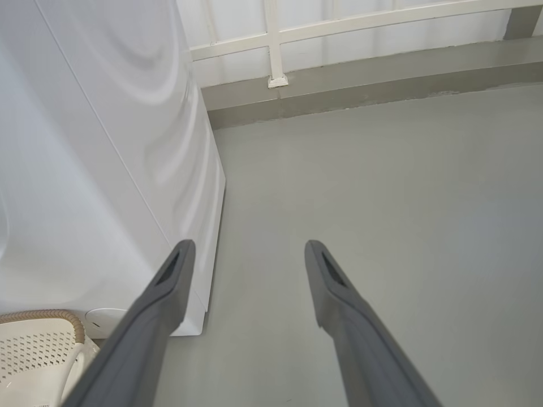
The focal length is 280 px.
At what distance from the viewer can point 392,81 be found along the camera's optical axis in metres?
0.878

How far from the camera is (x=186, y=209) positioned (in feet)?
1.342

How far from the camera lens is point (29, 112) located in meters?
0.165

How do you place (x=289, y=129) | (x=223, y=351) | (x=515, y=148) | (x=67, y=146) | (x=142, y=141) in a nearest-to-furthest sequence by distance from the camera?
1. (x=67, y=146)
2. (x=142, y=141)
3. (x=223, y=351)
4. (x=515, y=148)
5. (x=289, y=129)

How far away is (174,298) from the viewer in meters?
0.073

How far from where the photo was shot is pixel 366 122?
2.746 ft

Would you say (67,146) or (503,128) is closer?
(67,146)

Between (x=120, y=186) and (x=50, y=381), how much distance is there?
0.401 meters

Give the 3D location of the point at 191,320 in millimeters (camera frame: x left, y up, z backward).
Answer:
(114, -165, -383)

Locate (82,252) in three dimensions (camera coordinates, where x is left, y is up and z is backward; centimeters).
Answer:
(19.6, -5.2, -26.7)

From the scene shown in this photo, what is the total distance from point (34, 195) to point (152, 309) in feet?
0.754

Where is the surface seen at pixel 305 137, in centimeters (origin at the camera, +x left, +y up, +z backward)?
(-9.4, 19.4, -82.7)

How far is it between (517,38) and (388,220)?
0.859 m

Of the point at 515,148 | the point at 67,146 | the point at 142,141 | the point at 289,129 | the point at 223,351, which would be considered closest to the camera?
the point at 67,146

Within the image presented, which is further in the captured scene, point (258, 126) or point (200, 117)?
point (258, 126)

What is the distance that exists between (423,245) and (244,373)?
1.190 feet

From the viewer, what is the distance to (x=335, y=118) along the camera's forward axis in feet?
2.886

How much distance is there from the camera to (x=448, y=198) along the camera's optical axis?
0.581 meters

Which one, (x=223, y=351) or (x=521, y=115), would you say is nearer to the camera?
(x=223, y=351)

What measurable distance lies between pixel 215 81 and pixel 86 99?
2.914 feet

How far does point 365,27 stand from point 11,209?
1015mm

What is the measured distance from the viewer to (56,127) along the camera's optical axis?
17.8 cm

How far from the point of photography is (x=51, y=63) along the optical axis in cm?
17.5
